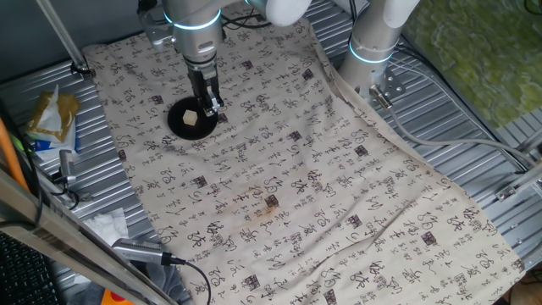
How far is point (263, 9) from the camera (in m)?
0.643
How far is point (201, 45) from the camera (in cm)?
72.3
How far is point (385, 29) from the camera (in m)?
0.971
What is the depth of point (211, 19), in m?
0.687
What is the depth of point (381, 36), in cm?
99.5
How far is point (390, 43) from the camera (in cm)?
102.6
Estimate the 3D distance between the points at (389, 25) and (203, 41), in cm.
49.4
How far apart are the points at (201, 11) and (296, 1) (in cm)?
16.1
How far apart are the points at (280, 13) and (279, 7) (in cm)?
1.2
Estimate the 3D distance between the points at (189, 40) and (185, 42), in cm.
1.1
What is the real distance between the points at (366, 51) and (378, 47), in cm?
3.6
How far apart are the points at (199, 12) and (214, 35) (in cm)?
7.1
